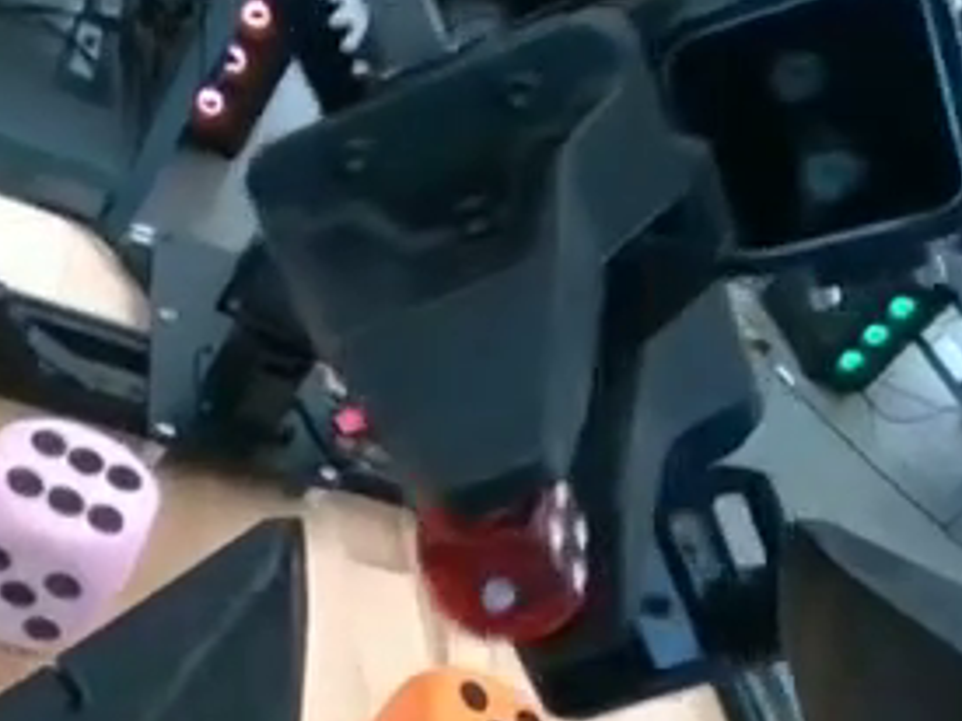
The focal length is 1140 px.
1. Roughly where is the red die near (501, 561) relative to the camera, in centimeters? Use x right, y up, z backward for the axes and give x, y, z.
(0.5, -2.1, -12.7)
